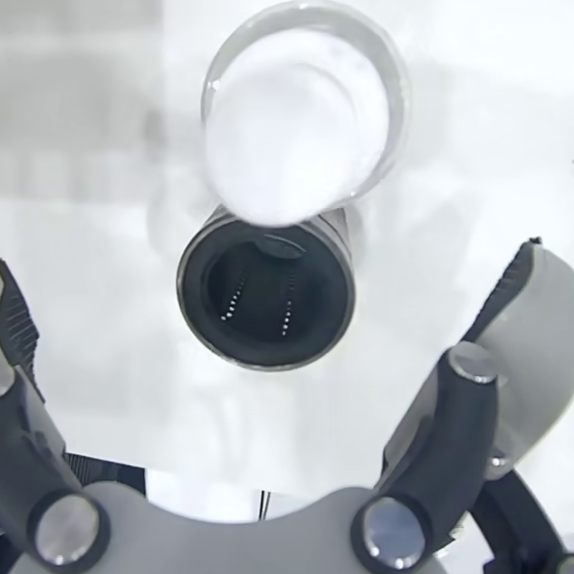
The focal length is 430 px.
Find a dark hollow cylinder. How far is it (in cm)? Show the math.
Location: (264, 308)
Endpoints: (176, 289), (354, 291)
Span in the image = sqrt((354 - 176)^2 + (291 - 289)^2) = 178 px
Actual span: about 5.1 cm
Distance from the camera = focal length * actual span / span in the image = 430 * 5.1 / 178 = 12.3 cm
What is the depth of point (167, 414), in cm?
23.6
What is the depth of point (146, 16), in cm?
16.7
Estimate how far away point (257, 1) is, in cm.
15.8
